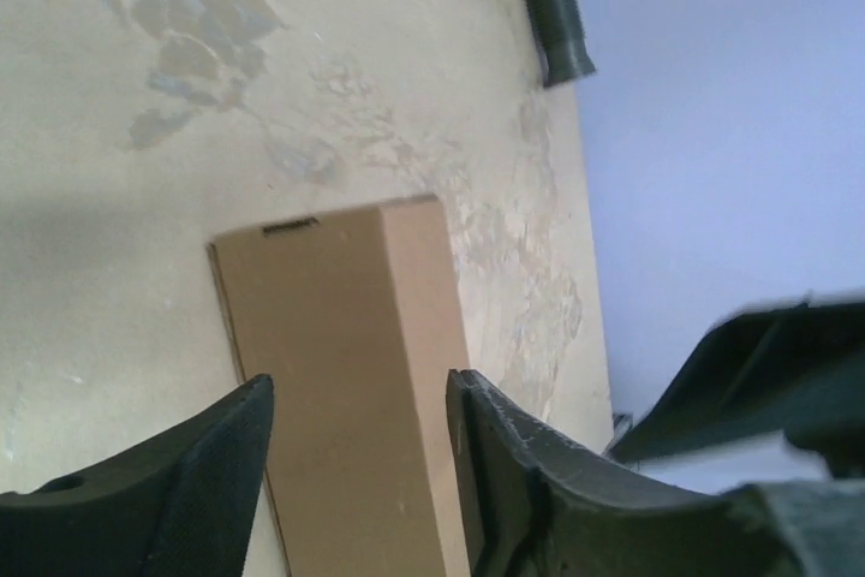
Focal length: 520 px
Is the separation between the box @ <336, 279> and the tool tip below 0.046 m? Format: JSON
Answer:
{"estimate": false}
